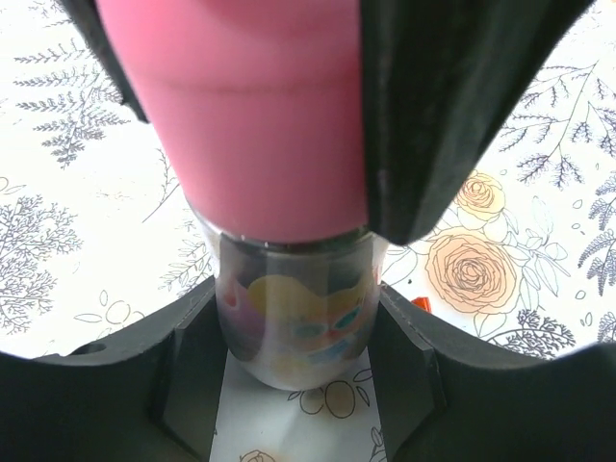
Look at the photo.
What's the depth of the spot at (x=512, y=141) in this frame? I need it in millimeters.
195 millimeters
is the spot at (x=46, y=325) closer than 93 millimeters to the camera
no
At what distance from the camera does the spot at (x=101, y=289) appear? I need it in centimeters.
15.2 centimeters
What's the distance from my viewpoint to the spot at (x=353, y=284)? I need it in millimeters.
84 millimeters
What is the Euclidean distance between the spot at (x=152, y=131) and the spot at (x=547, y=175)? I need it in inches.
7.8 inches
